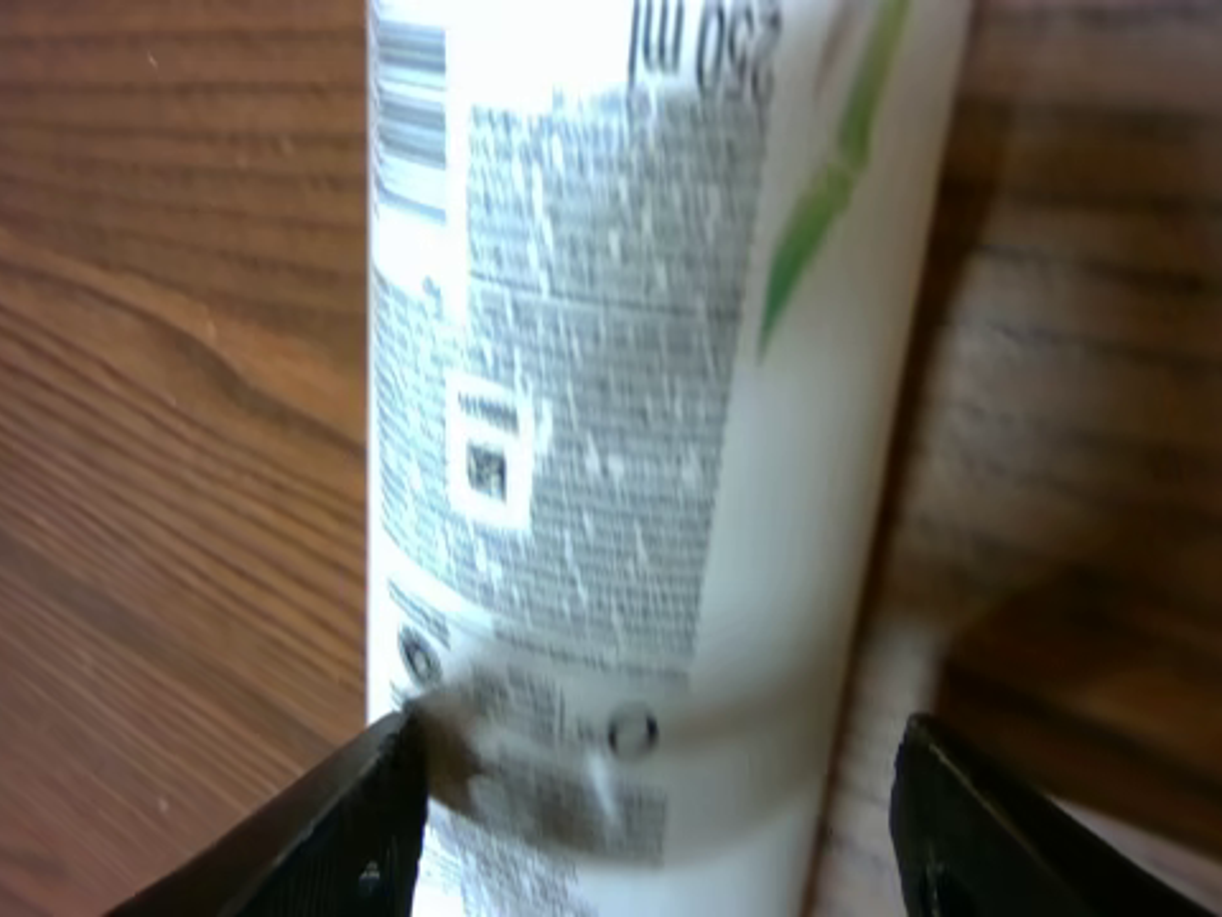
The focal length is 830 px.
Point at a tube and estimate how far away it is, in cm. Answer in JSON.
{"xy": [655, 161], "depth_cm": 5.9}
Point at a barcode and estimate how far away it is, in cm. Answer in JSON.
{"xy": [413, 54], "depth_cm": 6.2}
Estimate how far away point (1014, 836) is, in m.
0.064
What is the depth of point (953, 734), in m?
0.085
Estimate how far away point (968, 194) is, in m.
0.088
